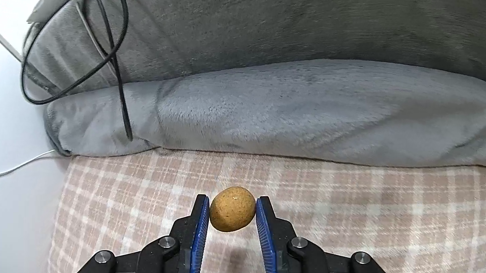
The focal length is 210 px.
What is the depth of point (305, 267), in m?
0.07
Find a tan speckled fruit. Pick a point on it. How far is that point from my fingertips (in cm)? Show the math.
Where the fingertips would meet: pixel (231, 206), depth ≈ 12.9 cm
Tan speckled fruit: pixel (233, 208), depth ≈ 11.8 cm
Forward = object depth − fingertip depth = 11.8 − 12.9 = -1.1 cm
Right of the fingertips ≈ 0.1 cm
Down from the fingertips ≈ -0.2 cm
Straight-line distance = √(forward² + right² + down²) = √((-1.1)² + 0.1² + (-0.2)²) = 1.1 cm
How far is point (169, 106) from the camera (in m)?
0.19
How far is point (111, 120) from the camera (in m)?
0.24
